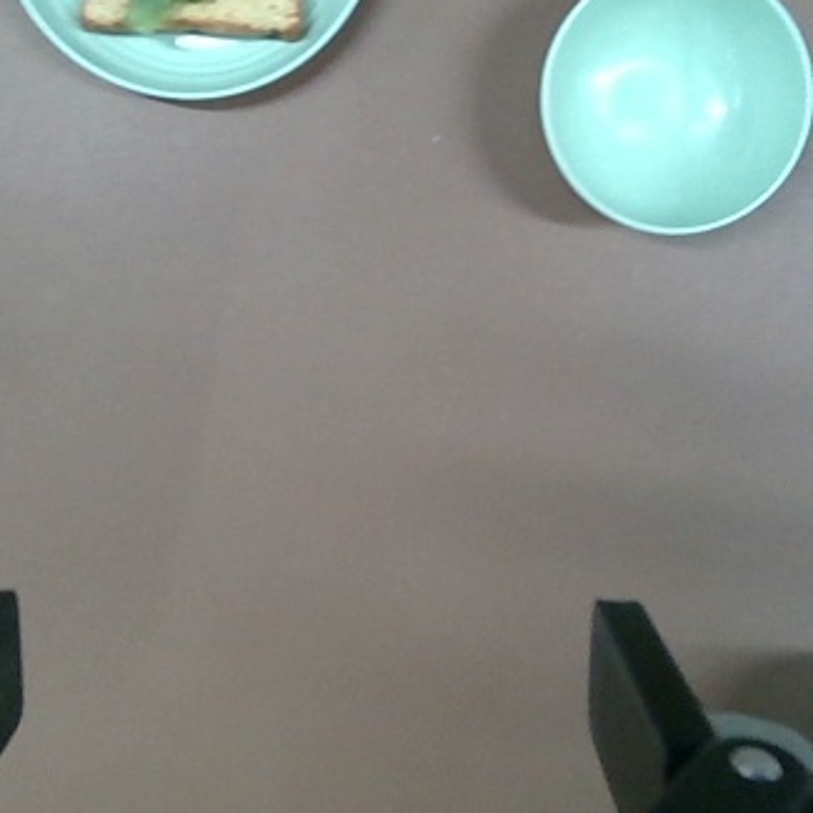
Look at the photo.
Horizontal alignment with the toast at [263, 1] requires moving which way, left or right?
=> The answer is left.
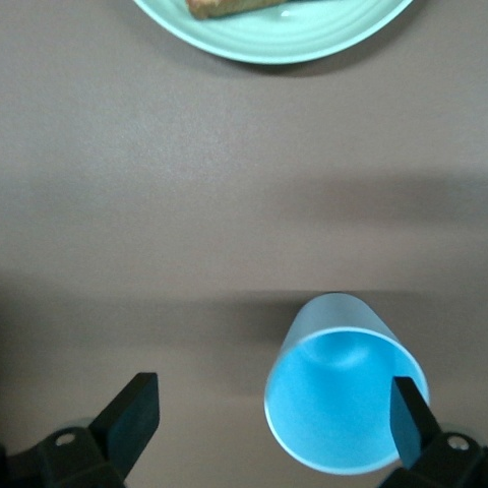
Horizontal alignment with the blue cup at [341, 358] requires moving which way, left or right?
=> The answer is right.
